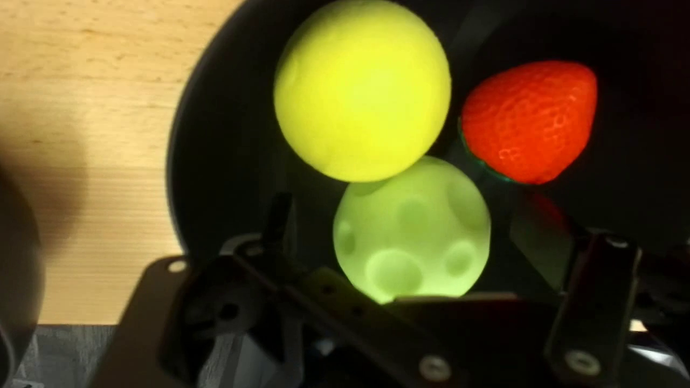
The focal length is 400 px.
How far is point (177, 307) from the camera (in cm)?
9.0
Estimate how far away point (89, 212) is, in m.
0.216
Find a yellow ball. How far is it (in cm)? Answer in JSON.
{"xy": [361, 92], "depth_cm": 11.5}
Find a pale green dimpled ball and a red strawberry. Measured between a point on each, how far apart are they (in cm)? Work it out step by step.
Pale green dimpled ball: at (415, 210), depth ≈ 14.2 cm
Red strawberry: at (530, 122), depth ≈ 13.4 cm
Gap across the image ≈ 4.8 cm
Depth gap = 14.2 - 13.4 = 0.8 cm
Distance = √(gap across the image² + depth gap²) = √(4.8² + 0.8²) = 4.9 cm
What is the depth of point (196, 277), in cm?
10.1
